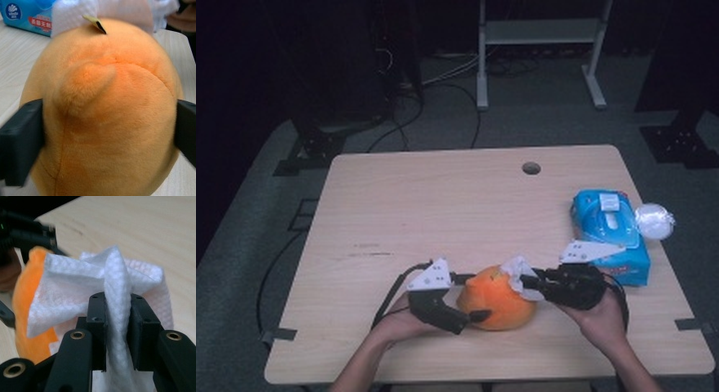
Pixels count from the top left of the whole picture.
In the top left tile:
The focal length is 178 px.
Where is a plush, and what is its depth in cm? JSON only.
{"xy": [103, 114], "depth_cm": 7.0}
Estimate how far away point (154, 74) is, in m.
0.081
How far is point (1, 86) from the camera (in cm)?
21.7
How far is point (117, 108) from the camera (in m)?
0.071
